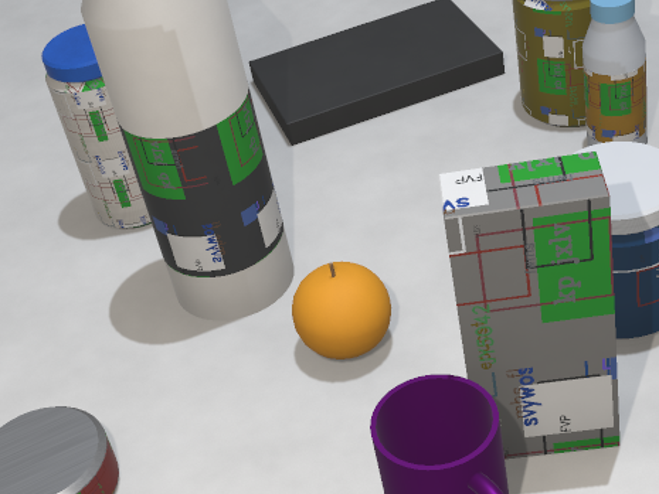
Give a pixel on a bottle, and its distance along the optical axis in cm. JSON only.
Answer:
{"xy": [183, 104], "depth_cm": 74.7}

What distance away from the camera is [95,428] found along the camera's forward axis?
0.746m

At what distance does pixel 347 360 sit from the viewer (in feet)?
2.642

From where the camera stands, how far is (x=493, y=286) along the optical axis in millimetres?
635

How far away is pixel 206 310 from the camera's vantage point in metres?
0.855

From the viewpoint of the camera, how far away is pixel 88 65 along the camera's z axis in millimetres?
867

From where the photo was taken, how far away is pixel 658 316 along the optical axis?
0.761 m

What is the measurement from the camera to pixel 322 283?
0.778m

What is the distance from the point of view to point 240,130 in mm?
781
